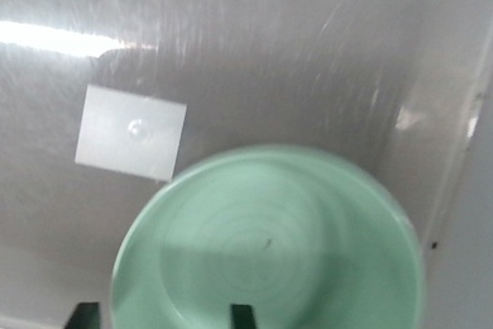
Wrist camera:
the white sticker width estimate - 4.6 cm
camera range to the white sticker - 22.5 cm
